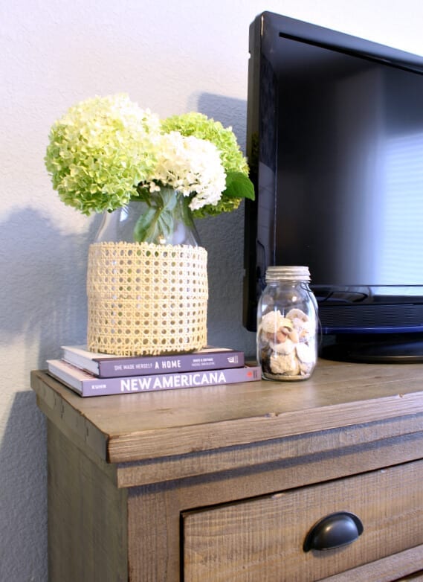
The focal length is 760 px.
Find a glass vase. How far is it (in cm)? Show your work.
Location: (148, 280)
Endpoints: (140, 355), (155, 193)
Apparent size = sqrt((155 - 140)^2 + (355 - 193)^2) = 163 px
Physical size ≈ 24.2 cm
Distance from the camera = focal length * physical size / apparent size = 760 * 24.2 / 163 = 112.8 cm
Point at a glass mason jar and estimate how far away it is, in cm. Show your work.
Location: (287, 324)
Endpoints: (287, 266), (287, 379)
Apparent size = 379 - 266 = 113 px
Physical size ≈ 17.2 cm
Distance from the camera = focal length * physical size / apparent size = 760 * 17.2 / 113 = 115.7 cm
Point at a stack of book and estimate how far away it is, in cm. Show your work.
Location: (149, 371)
Endpoints: (48, 372), (259, 369)
Apparent size = sqrt((259 - 48)^2 + (372 - 369)^2) = 211 px
Physical size ≈ 30.0 cm
Distance from the camera = focal length * physical size / apparent size = 760 * 30.0 / 211 = 108.1 cm
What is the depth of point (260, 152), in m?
1.28
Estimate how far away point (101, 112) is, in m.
1.07
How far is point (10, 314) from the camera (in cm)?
128.3
